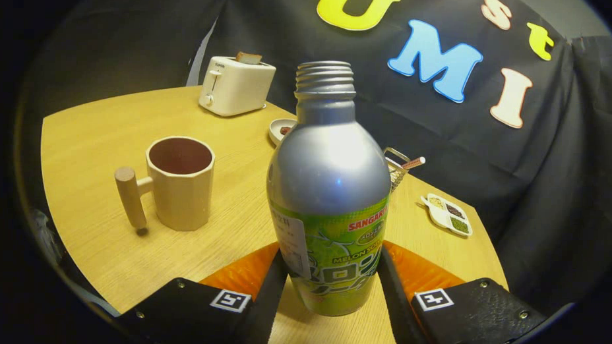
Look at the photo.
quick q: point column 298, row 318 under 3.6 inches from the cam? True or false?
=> False
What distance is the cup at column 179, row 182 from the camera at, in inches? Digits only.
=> 7.5
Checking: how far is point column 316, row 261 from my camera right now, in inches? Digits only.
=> 3.9
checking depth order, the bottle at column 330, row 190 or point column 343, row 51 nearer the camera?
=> bottle at column 330, row 190
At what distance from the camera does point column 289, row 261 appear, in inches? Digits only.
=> 4.5
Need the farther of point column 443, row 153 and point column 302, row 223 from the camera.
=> point column 443, row 153
